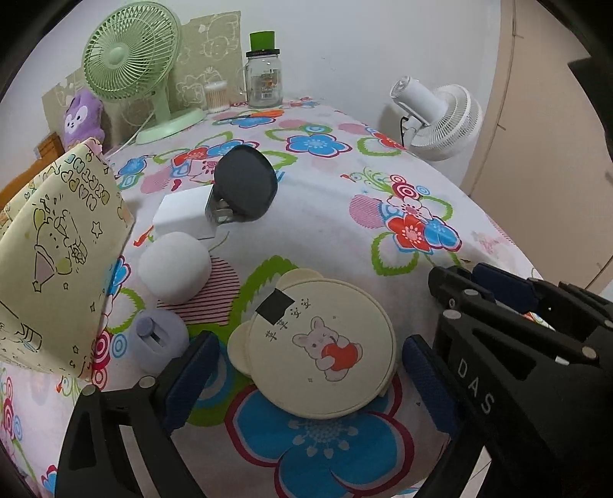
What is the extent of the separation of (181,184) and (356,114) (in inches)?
26.20

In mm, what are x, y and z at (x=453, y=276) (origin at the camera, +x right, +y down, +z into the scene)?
(79, 5, 112)

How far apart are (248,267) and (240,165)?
87 mm

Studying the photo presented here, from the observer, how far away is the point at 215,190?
16.4cm

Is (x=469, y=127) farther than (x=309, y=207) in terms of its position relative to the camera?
Yes

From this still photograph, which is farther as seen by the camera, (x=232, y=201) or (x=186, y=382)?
(x=232, y=201)

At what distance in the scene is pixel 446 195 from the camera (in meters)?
0.211

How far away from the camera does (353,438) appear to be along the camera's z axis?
0.086 m

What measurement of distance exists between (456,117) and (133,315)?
2.491ft

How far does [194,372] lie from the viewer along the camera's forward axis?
81 millimetres

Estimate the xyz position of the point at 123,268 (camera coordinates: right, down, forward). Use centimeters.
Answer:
(-14.9, 0.1, 14.7)

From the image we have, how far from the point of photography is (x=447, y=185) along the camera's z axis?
226mm

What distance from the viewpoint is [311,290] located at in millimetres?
129

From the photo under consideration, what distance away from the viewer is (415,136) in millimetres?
594

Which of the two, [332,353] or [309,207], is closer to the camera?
[332,353]

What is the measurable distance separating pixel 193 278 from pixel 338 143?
9.95 inches

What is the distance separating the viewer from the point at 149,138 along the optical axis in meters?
0.350

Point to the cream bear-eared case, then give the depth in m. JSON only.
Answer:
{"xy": [318, 349], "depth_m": 0.107}
